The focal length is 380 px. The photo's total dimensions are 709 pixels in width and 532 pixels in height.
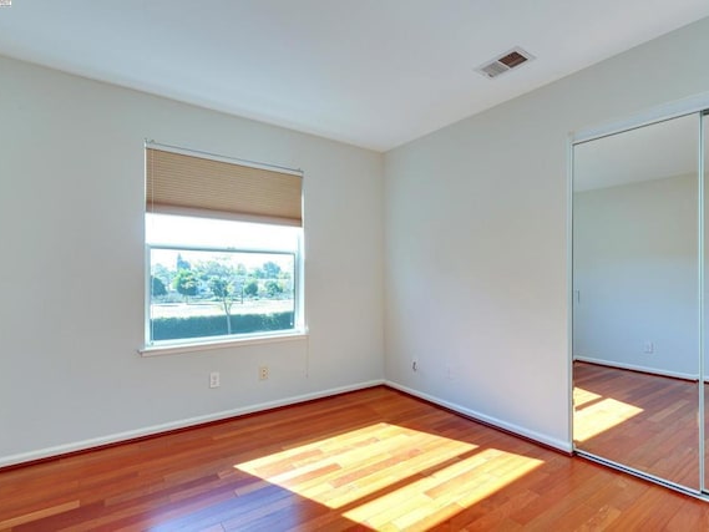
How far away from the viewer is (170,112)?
314 centimetres

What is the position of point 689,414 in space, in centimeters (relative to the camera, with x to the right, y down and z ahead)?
(202, 89, 220)

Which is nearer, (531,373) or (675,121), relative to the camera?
(675,121)

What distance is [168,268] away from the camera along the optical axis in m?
3.19

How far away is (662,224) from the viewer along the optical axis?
236 centimetres

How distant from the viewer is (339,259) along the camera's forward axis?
4049mm

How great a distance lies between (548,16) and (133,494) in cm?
360

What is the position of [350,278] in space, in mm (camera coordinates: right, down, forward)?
(-33, 136, 4134)

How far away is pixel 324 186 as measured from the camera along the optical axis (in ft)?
13.0

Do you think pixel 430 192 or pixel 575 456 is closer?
pixel 575 456

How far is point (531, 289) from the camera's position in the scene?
2870mm

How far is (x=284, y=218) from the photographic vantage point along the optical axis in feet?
12.1

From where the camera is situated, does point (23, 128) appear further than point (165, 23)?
Yes

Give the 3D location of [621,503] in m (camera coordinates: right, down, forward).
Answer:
(1.48, 1.32, 2.04)

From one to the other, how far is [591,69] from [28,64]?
381 centimetres

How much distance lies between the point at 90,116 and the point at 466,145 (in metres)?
3.00

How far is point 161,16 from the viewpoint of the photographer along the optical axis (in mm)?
2155

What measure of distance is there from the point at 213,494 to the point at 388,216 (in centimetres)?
307

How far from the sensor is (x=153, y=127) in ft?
10.1

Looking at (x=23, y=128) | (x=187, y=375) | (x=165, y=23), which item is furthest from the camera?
(x=187, y=375)

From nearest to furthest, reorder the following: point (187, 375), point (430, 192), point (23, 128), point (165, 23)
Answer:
point (165, 23)
point (23, 128)
point (187, 375)
point (430, 192)

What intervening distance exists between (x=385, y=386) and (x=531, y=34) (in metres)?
3.52

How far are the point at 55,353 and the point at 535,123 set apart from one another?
3848 mm
